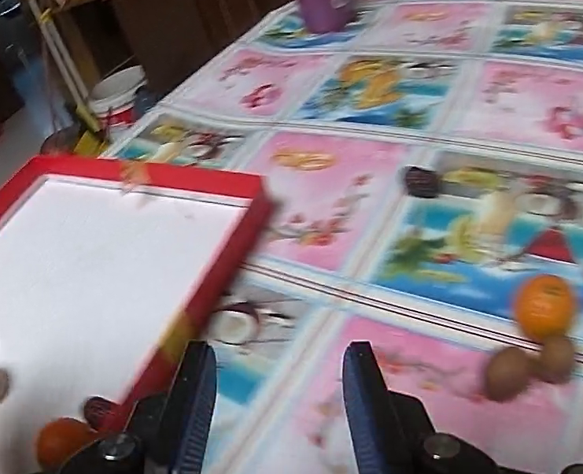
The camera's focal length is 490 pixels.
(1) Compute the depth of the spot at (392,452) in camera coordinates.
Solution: Roughly 0.079 metres
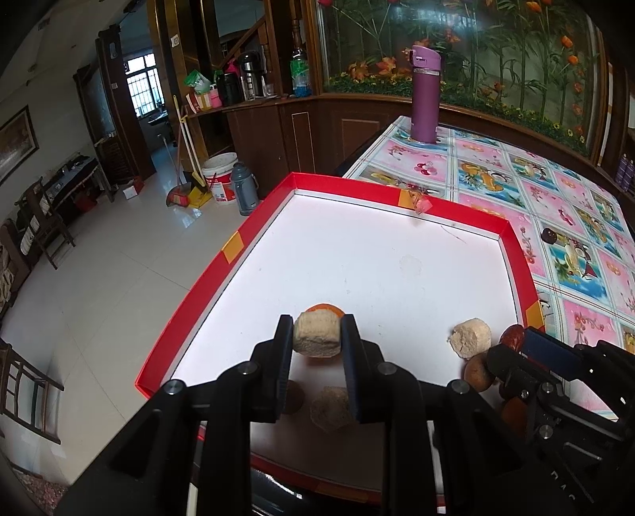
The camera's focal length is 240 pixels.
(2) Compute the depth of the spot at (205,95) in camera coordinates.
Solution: Roughly 1.294 metres
